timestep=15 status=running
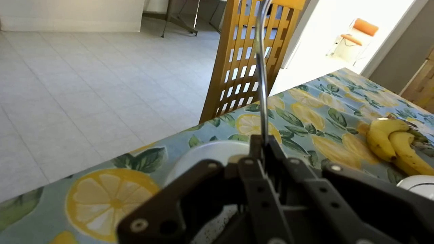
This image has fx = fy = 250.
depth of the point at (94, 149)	119 cm
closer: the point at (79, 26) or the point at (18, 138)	The point at (18, 138)
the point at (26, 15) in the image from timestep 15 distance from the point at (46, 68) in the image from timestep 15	56 cm
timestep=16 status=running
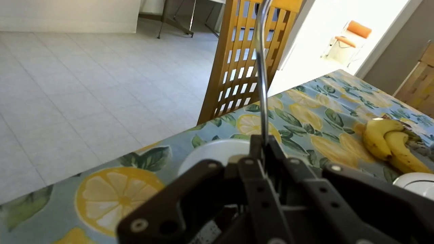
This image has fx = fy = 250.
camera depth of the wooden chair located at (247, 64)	86 cm
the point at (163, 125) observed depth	151 cm
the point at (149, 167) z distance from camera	26 cm
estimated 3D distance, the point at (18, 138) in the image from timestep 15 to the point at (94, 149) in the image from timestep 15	31 cm
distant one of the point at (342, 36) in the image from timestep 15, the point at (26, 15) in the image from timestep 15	The point at (342, 36) in the image from timestep 15
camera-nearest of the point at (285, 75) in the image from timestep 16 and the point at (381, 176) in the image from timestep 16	The point at (381, 176) in the image from timestep 16
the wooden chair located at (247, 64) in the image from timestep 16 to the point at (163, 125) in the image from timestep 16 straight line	82 cm
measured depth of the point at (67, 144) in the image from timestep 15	116 cm
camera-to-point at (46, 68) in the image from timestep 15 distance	155 cm
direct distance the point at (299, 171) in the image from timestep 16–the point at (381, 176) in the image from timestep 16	38 cm
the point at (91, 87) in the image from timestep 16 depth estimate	157 cm
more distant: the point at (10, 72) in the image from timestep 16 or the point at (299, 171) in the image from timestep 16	The point at (10, 72) in the image from timestep 16
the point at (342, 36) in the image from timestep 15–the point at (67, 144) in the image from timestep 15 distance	455 cm
